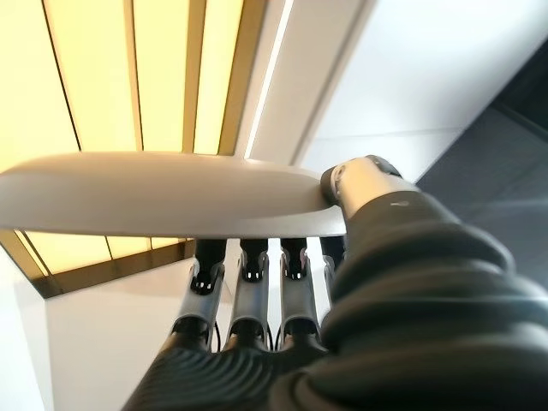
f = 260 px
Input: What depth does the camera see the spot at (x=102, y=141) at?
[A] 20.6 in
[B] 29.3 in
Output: B
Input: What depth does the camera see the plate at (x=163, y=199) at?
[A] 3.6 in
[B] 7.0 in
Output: A
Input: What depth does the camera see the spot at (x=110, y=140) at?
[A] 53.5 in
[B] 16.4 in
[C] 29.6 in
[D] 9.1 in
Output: C
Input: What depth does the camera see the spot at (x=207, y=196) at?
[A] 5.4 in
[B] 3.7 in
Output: B
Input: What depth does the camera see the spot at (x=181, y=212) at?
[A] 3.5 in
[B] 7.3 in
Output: A
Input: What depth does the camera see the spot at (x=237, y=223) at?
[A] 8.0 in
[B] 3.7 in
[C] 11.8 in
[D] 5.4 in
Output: B
